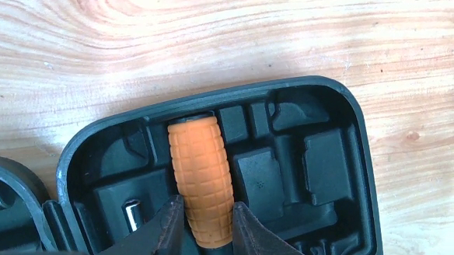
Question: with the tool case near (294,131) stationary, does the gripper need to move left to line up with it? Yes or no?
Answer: no

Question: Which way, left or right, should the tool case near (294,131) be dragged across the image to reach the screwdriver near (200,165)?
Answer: left

